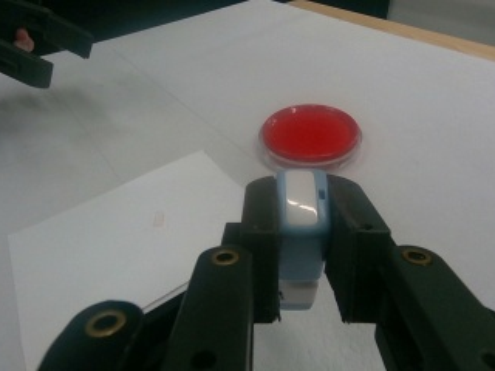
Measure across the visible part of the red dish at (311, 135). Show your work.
True size ≈ 7.7 cm
Opposite edges: (260, 134), (361, 138)
Apparent size = √((361 - 260)² + (138 - 134)²) = 101 px
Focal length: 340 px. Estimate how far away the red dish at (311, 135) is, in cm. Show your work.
Distance from the camera = focal length · true size / apparent size = 340 · 7.7 / 101 = 25.9 cm
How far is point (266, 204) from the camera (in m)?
0.09
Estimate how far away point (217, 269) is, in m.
0.07
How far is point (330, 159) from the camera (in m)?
0.24
